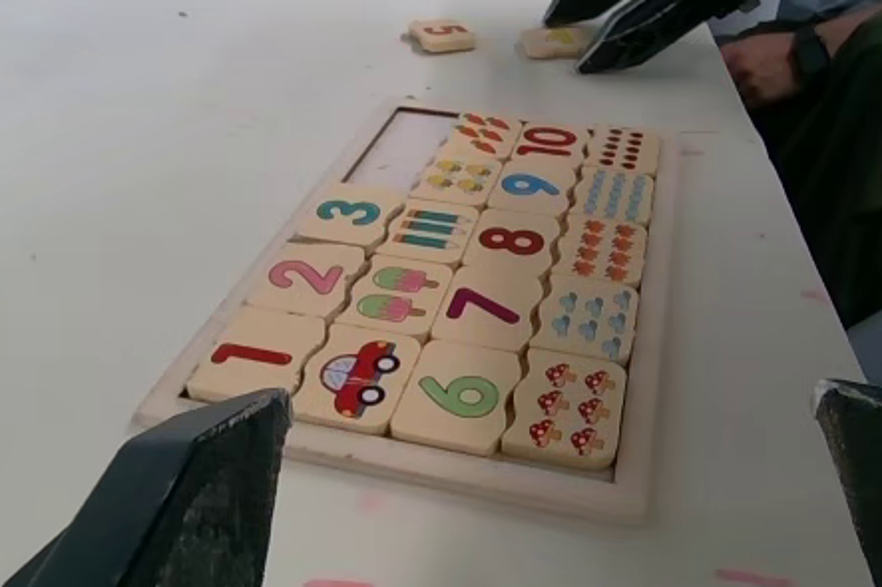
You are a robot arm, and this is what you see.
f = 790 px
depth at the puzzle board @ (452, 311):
0.234 m
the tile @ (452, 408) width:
0.027 m
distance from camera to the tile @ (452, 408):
0.204 m
